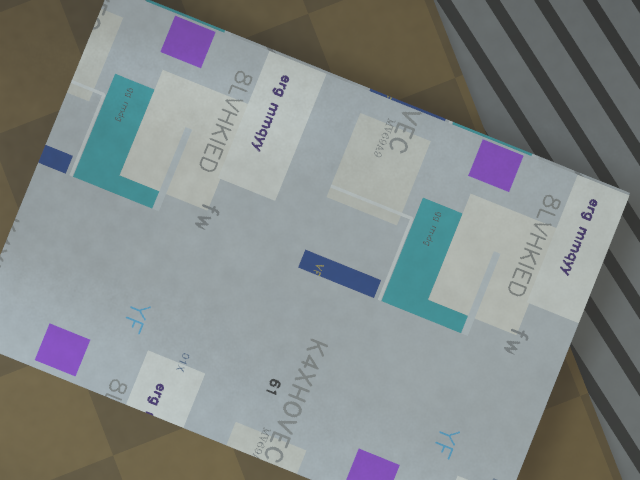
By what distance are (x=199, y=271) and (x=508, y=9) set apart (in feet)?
0.470

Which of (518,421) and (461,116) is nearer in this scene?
(518,421)

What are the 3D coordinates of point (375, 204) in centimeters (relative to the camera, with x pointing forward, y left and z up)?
(44.5, -1.8, 1.2)

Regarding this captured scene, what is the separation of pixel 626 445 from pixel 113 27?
8.92 inches

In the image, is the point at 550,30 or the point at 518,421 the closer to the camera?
the point at 518,421

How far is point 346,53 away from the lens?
473mm

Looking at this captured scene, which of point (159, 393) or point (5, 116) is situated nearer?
point (159, 393)

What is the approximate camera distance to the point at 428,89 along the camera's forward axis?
47.3 cm

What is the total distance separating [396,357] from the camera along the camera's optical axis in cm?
44.4

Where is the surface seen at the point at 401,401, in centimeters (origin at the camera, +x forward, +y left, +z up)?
(44.4, -2.7, -5.3)

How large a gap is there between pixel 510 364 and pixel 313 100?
0.108 meters

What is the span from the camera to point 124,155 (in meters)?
0.446

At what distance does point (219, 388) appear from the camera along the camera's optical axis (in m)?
0.444

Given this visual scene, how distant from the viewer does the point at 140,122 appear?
0.446m

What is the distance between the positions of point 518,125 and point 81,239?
15.6cm

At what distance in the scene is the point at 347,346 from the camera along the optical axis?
17.48 inches

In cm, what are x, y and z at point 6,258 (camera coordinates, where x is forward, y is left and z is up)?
(44.5, 10.3, -0.6)

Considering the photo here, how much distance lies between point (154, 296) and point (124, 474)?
69mm

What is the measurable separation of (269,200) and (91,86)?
0.229ft

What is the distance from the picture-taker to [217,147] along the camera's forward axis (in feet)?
1.463

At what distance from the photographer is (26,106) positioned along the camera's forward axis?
0.473 metres
